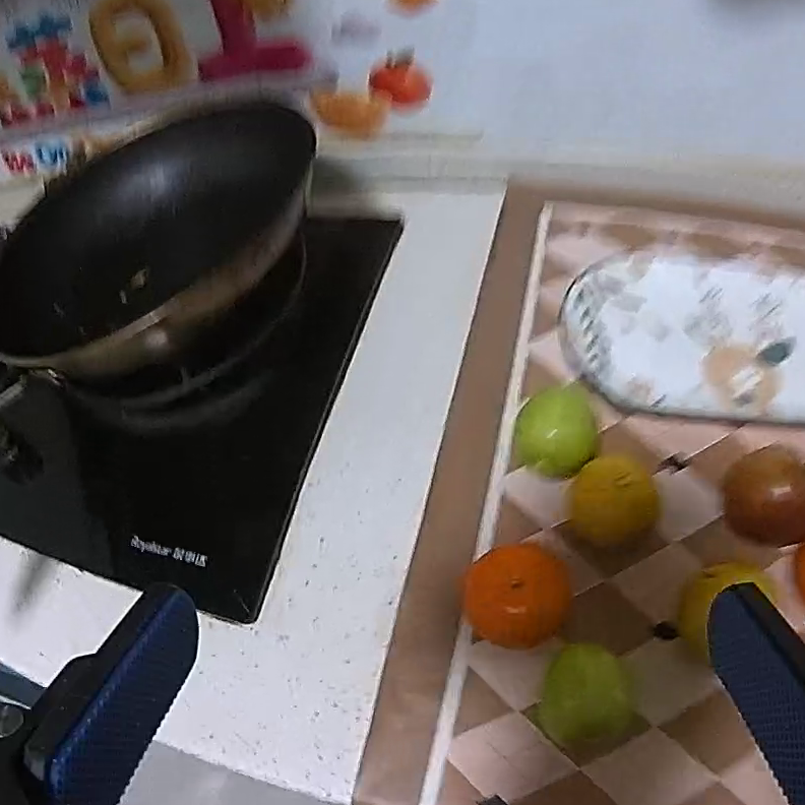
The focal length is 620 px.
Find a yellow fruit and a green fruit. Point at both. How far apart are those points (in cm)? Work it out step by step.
Yellow fruit: at (611, 492), depth: about 36.0 cm
Green fruit: at (555, 427), depth: about 39.1 cm
Gap across the image: about 4.8 cm
Depth gap = 39.1 - 36.0 = 3.1 cm
Total distance = sqrt(gap across the image^2 + depth gap^2) = sqrt(4.8^2 + 3.1^2) = 5.7 cm
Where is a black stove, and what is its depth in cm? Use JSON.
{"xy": [177, 474], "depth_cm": 45.2}
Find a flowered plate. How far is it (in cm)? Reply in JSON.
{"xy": [662, 331], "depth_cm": 47.7}
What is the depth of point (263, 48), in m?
0.530
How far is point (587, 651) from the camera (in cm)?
31.5
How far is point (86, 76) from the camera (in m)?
0.571
